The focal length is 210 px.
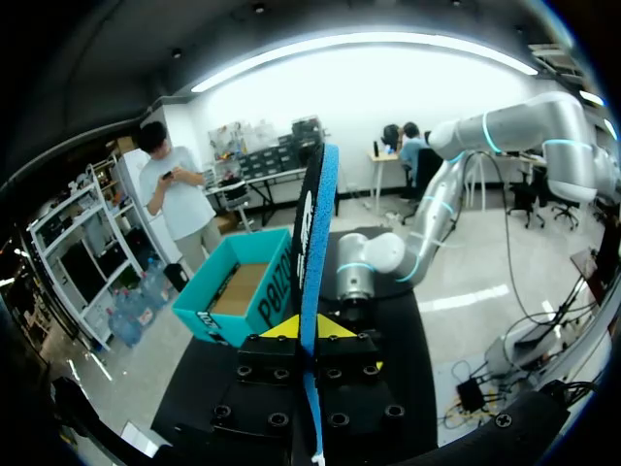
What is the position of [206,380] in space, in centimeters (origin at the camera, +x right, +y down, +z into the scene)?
(-29.2, 39.6, 41.5)

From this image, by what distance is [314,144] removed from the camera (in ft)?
8.108

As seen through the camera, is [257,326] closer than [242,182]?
Yes

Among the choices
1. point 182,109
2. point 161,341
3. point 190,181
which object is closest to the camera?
point 190,181

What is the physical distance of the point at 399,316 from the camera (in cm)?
49.3

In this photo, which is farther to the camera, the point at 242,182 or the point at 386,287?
the point at 242,182

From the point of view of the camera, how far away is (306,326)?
87mm

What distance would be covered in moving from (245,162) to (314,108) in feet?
4.242

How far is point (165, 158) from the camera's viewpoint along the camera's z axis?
104.1 centimetres

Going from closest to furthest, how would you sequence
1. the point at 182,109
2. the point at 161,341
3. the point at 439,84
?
the point at 161,341, the point at 439,84, the point at 182,109

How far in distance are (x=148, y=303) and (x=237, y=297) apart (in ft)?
6.476

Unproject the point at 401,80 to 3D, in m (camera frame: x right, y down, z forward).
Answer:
(1.296, -2.270, 2.074)

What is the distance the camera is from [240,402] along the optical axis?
0.052 meters

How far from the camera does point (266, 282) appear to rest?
52.8 centimetres

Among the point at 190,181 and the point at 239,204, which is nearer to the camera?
the point at 190,181

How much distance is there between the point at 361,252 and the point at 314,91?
2.858m

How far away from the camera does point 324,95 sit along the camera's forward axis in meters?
2.418

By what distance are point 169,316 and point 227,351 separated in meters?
1.849

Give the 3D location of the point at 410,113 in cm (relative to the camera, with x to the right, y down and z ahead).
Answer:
(145.0, -181.5, 231.0)

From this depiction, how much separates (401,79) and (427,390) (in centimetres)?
332.7

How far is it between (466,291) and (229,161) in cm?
366.8

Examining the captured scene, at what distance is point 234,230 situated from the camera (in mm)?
3172

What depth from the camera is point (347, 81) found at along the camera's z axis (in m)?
2.247
